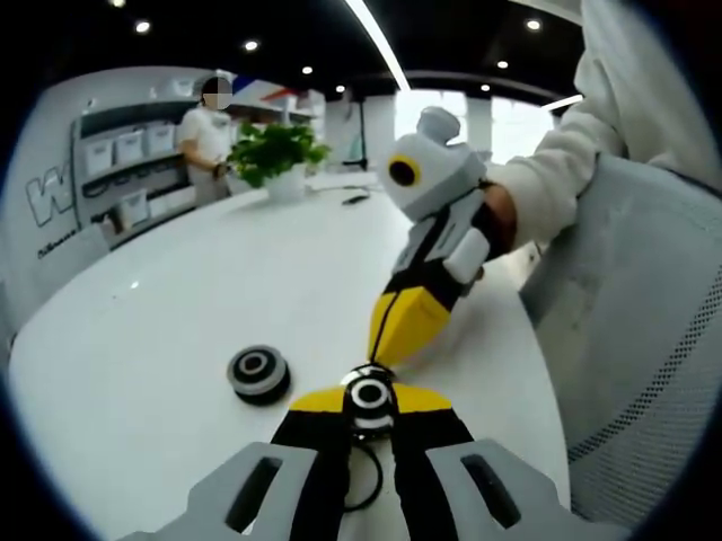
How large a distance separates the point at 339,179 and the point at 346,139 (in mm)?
4049

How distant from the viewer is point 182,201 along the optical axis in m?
1.83

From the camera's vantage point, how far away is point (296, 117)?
325.0cm

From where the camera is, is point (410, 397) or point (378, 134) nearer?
point (410, 397)

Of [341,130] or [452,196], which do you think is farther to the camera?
[341,130]

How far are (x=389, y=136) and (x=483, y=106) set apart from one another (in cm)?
223.9

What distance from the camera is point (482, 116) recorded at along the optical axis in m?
3.82

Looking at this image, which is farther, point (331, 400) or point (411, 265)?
point (411, 265)

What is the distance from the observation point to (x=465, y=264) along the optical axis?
13.0cm

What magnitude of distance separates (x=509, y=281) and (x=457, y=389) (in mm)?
179

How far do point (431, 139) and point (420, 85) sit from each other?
5.59 m

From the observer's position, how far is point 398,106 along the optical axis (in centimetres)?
422.6

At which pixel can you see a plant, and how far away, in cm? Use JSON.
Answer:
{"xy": [278, 147], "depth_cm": 63.8}

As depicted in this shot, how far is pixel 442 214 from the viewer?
0.580ft

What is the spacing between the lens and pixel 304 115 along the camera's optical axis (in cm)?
330.4

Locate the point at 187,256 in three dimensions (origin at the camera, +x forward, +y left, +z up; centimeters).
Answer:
(37.2, 34.6, 4.0)

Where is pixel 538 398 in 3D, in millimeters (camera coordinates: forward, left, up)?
(118, -119, -84)

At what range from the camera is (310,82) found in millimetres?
3604
